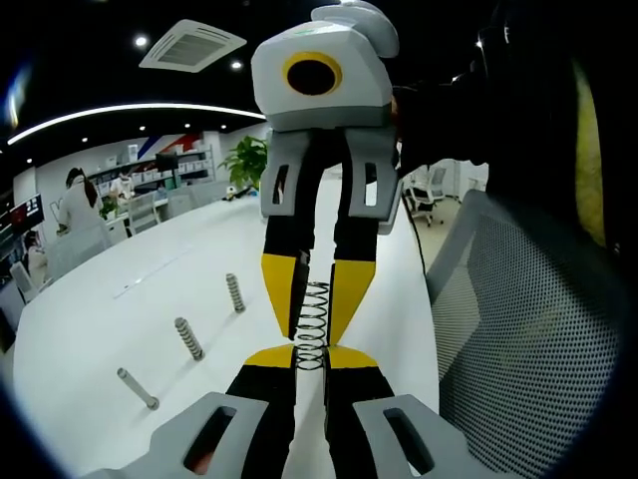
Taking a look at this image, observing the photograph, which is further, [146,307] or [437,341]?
[146,307]

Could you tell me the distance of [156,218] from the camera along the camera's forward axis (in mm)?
2422

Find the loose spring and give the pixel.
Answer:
(311, 321)

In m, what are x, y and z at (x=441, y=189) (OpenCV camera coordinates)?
(2.220, -1.019, 3.113)

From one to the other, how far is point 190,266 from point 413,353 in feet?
1.52

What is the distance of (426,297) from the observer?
274 millimetres

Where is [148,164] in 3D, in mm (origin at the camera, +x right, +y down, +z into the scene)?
(-4415, -2210, 3988)

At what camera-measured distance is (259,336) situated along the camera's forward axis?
9.24 inches

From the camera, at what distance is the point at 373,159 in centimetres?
11.0

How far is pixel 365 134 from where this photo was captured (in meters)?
0.11

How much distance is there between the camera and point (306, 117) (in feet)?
0.35

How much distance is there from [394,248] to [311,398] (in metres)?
0.36

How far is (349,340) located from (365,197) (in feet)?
0.57

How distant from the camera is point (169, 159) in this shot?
3196mm

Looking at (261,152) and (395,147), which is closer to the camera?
(395,147)

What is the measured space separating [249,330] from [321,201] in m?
0.81

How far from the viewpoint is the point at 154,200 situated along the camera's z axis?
236.3 centimetres

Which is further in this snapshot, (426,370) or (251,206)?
(251,206)
